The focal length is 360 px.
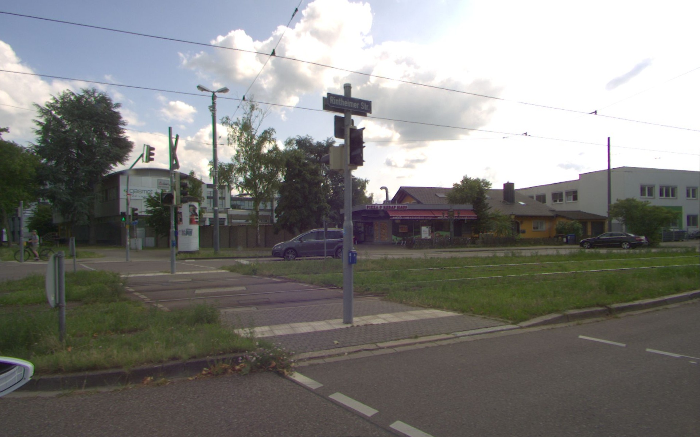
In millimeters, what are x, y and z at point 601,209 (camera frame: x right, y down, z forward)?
(34375, -2052, 49034)

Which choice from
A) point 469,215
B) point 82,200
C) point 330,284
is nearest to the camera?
point 330,284

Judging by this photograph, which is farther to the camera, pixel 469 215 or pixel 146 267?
pixel 469 215

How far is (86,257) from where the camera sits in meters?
22.9

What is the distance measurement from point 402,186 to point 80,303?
44023 mm

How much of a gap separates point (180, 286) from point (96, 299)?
2.33m

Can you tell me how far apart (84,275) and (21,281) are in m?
1.77

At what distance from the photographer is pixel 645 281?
9.80 m

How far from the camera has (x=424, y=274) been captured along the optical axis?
12077 millimetres

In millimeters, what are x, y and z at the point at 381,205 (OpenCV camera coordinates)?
(3113, -1860, 35431)

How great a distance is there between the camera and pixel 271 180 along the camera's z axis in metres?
33.2

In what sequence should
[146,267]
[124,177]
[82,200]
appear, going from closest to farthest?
1. [146,267]
2. [82,200]
3. [124,177]

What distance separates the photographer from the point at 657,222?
32744 millimetres

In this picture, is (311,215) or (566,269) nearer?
(566,269)

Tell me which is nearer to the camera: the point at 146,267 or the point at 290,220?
the point at 146,267

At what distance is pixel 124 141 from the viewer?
4369cm

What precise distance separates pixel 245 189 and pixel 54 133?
29.3 meters

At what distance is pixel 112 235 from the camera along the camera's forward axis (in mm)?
47392

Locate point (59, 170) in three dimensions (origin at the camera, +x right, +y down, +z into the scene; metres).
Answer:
(-31.72, -5.71, 39.04)

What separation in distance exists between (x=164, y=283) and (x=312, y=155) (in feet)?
170

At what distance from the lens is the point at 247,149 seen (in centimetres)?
3294

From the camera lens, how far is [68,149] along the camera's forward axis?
3993 cm

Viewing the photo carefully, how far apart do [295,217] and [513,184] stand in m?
32.2
